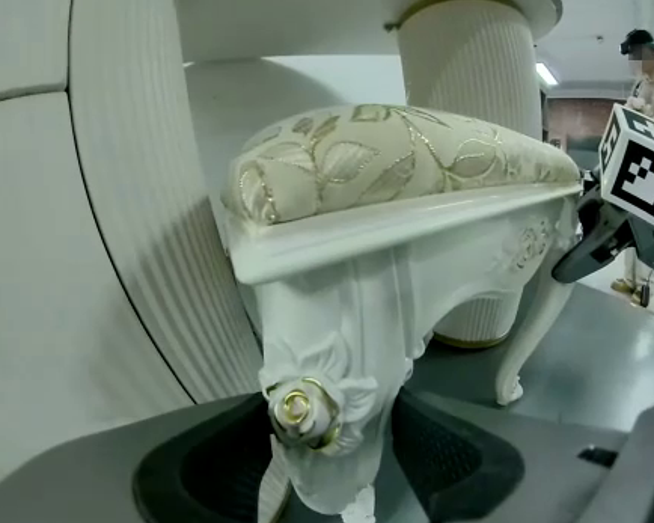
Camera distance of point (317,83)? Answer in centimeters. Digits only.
55

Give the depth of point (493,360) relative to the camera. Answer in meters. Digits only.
0.43

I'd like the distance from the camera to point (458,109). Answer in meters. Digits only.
0.34

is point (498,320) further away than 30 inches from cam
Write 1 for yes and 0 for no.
0

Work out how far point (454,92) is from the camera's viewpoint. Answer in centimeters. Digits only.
33

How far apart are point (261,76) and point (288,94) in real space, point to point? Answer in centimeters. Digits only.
8

